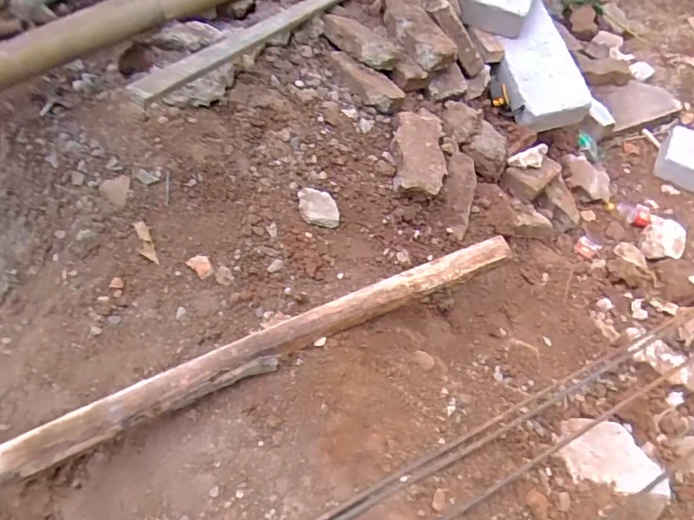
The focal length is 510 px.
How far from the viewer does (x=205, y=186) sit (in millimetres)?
1028

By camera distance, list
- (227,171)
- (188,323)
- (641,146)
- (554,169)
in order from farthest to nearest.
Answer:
(641,146) > (554,169) > (227,171) > (188,323)

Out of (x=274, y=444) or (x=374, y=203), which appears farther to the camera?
(x=374, y=203)

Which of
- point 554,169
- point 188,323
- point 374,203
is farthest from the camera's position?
point 554,169

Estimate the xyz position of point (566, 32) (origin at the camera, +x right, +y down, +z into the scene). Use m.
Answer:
(1.040, -1.080, 2.411)

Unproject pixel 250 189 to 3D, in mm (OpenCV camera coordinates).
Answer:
(-200, -145, 1053)

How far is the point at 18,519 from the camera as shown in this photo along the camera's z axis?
91.9 cm

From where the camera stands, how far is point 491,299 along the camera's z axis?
1298mm

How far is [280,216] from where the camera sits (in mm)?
1045

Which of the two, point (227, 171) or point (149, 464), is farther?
point (227, 171)

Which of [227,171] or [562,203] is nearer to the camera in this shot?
[227,171]

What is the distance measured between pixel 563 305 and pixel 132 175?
1.146 meters

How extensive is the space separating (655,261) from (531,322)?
63.8 centimetres

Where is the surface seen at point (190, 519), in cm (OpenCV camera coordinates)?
(-25.2, 41.9, 82.0)

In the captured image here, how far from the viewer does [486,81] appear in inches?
60.28

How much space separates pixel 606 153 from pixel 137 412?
1956 mm

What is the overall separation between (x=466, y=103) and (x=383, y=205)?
511mm

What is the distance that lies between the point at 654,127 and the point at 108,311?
2.217 meters

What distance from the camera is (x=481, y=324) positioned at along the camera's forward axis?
4.121ft

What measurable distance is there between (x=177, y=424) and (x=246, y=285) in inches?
10.64

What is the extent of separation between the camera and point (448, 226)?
126.4cm

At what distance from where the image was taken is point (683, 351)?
4.928ft

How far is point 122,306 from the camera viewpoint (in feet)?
3.068
